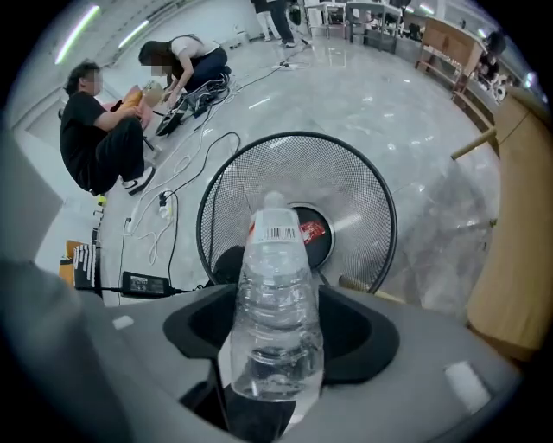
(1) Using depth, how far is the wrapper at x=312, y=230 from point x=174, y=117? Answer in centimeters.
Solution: roughly 137.2 centimeters
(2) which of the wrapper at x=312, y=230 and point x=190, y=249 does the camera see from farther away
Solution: Point x=190, y=249 is further.
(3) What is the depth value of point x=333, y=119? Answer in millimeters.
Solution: That's 472 millimeters.
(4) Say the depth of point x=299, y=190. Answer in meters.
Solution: 0.432 meters.
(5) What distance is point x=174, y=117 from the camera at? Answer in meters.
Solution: 0.752 meters or so.
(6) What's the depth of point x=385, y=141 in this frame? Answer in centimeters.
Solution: Approximately 39.3 centimeters.
